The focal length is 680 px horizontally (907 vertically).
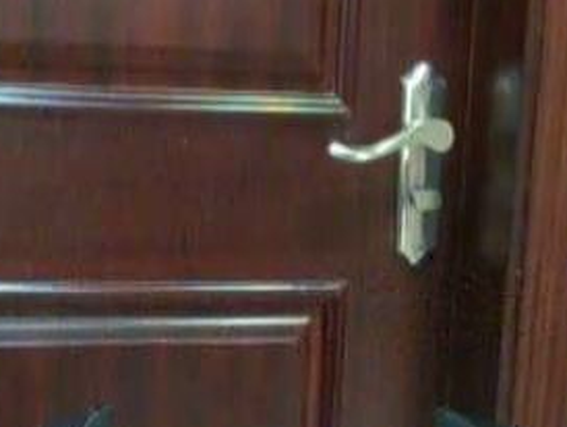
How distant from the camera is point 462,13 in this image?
0.671 m

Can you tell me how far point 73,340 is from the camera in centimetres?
65.7

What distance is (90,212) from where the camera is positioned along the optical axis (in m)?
0.640

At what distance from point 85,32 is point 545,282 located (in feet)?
1.468

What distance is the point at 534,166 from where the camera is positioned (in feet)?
1.950

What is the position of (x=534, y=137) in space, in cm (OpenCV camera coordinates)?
(21.5, -5.0, 59.2)

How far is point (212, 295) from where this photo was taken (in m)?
0.672

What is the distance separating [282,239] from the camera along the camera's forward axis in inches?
26.60

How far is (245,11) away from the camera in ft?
2.099

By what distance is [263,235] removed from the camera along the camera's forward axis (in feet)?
2.205

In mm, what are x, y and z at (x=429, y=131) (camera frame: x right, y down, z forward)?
(139, -60, 661)

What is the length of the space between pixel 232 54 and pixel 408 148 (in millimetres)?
186

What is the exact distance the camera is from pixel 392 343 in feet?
2.338

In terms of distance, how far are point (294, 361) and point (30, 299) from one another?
26.8cm

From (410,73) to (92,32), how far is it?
0.311 m

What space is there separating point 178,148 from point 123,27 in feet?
0.326

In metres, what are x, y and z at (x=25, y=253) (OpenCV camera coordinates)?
(-0.250, 0.029, 0.636)

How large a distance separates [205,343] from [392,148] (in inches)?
9.20
